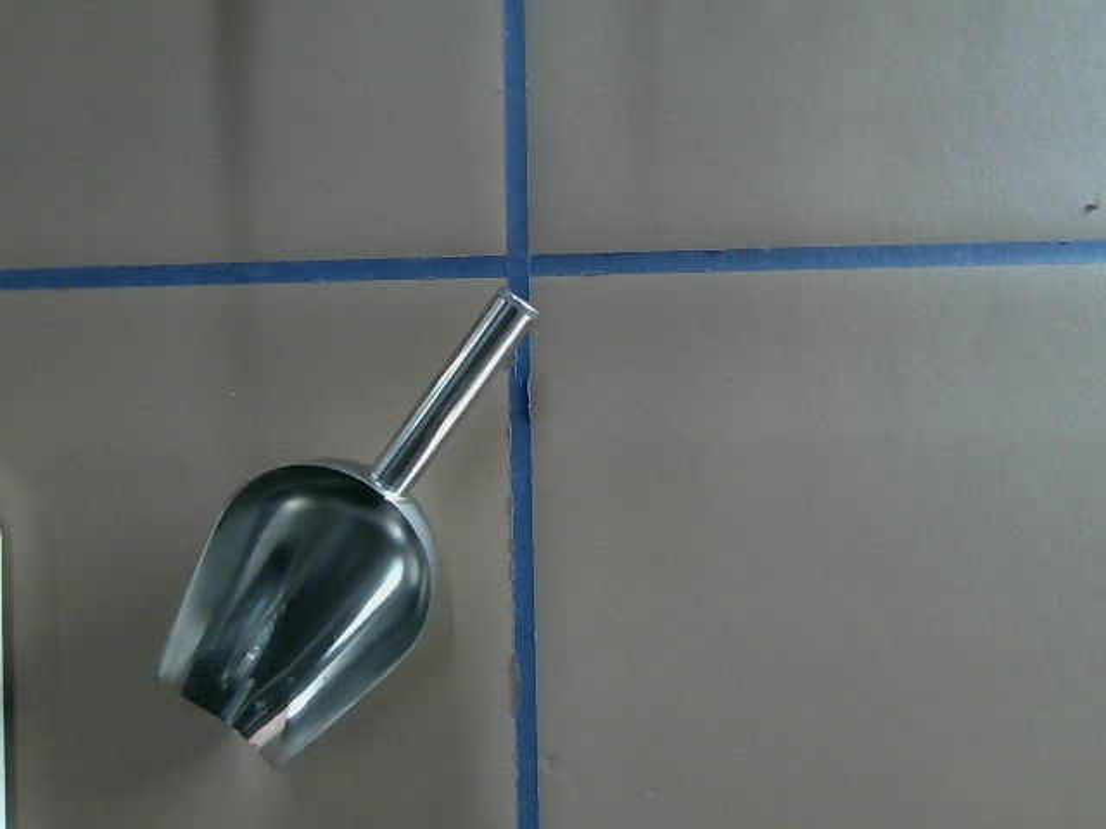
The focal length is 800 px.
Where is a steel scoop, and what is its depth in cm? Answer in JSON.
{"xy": [308, 594], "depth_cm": 33.7}
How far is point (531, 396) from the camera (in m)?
0.368
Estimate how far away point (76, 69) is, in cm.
37.3
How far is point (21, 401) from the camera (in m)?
0.375
